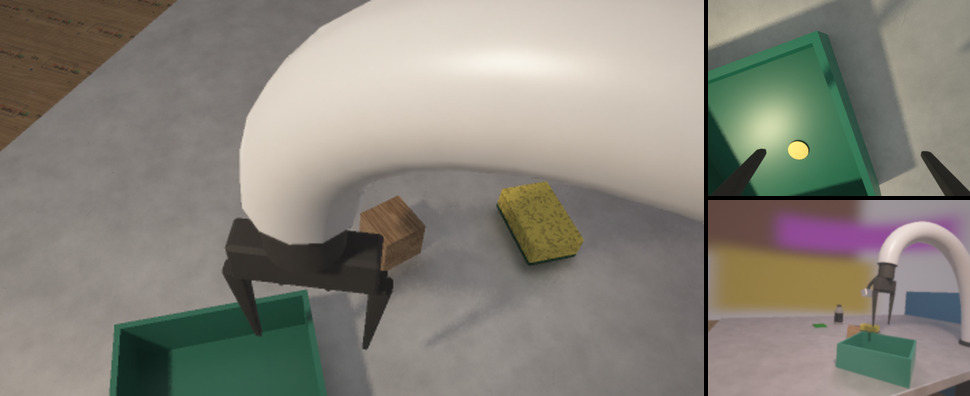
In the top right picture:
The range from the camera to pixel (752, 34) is 7.4 in.
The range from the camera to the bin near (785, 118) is 8.3 in.
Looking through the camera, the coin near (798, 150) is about 8.6 in away.
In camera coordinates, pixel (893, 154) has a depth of 8.7 in.
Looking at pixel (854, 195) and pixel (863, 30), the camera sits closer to pixel (863, 30).
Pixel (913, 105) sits 8.0 in from the camera.
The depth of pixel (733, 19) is 7.3 in.
